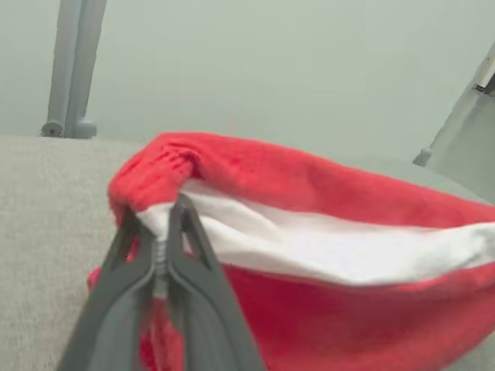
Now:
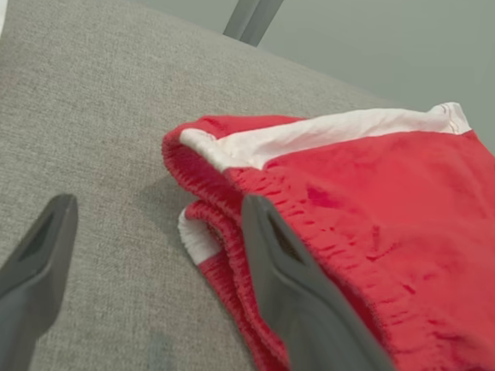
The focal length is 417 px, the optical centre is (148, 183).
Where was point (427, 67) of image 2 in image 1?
[235, 95]
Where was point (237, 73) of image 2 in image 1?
[15, 186]
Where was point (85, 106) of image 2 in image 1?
out of view
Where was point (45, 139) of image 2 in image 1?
out of view
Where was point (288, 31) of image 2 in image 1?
[107, 97]
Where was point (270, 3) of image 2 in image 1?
[81, 79]
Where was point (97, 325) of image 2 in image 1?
out of view
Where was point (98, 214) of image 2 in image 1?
out of view
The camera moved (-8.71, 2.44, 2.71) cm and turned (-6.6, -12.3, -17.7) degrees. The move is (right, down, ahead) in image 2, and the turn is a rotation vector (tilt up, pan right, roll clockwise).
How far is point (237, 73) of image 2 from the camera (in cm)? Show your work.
Same point in image 1: (15, 186)
Lens distortion: small
Without the rotation = (15, 186) rotated by (6.6, 12.3, 17.7) degrees = (119, 113)
Disparity in x = 119 − 237 = -118 px
Pixels from centre = 119 − 148 = -29 px
Depth = (focal length × move right − pixels from centre × move ahead) ÷ disparity = (417 × (-8.71) − (-29) × 2.71) ÷ (-118) = (-3632.07 − (-78.59)) ÷ (-118) = -3553.48 ÷ (-118) = 30.1 cm
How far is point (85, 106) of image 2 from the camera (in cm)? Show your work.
Same point in image 1: out of view, so can't triangulate
Estimated depth ≈ 20.8 cm
